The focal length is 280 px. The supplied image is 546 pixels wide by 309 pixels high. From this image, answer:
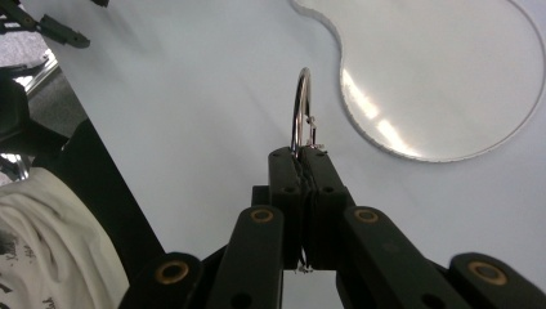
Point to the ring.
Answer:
[300,112]

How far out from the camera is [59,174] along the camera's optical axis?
17.53 inches

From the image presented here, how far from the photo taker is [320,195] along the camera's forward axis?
79mm

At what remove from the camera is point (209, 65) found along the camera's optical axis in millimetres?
318

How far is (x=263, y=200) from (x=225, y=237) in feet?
0.74

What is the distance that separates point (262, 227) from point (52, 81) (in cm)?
155.5

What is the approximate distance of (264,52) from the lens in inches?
11.98

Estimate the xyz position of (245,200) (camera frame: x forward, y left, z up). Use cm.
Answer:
(29.7, 2.9, -4.9)

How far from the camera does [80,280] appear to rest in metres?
0.39

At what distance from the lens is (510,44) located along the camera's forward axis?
0.25 meters

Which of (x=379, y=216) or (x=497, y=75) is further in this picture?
(x=497, y=75)

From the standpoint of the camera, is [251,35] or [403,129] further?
[251,35]

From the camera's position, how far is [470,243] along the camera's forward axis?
24.6 centimetres

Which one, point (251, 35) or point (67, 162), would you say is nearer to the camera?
point (251, 35)

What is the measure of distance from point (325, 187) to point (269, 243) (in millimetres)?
29

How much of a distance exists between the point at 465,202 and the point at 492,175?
3.3 cm

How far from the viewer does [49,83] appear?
123.6 cm

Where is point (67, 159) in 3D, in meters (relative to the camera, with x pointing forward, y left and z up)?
(0.448, 0.330, -0.008)

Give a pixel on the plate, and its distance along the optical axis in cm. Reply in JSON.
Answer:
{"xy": [444, 77], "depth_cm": 25.4}
